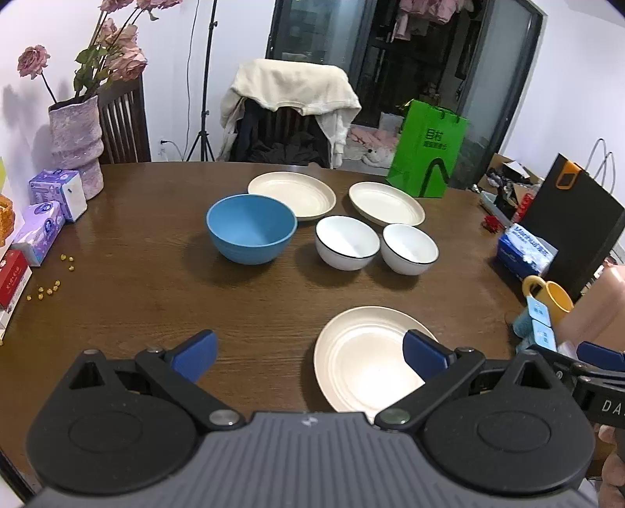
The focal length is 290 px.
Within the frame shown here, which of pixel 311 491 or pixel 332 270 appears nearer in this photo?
pixel 311 491

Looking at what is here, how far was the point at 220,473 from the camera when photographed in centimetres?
4.2

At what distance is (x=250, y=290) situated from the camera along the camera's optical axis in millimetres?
460

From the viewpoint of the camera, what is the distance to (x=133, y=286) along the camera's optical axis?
1.354ft

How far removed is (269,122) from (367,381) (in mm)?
1383

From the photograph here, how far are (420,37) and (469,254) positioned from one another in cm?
392.7

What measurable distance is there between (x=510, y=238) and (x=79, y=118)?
103.7cm

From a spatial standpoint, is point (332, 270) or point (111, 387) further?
point (332, 270)

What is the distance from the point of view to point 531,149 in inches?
89.79

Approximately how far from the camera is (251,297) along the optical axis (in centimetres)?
45.0

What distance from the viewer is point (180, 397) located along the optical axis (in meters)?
0.066

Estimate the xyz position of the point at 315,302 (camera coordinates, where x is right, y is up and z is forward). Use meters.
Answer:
(0.007, -0.066, 0.466)

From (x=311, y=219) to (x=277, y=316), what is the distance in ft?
0.813

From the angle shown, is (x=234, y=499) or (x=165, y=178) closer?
(x=234, y=499)

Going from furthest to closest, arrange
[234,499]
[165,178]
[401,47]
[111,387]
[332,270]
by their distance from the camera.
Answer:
[401,47] → [165,178] → [332,270] → [111,387] → [234,499]

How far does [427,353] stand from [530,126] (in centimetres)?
330.9

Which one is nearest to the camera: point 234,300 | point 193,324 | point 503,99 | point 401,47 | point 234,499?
point 234,499

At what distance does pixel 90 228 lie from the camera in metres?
0.484

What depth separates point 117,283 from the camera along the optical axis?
1.340 feet

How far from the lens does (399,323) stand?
1.438 feet

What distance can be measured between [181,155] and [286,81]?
89.9cm

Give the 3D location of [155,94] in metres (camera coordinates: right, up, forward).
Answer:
(-0.845, 0.905, 1.239)

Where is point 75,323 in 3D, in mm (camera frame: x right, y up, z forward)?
(-360, -95, 334)
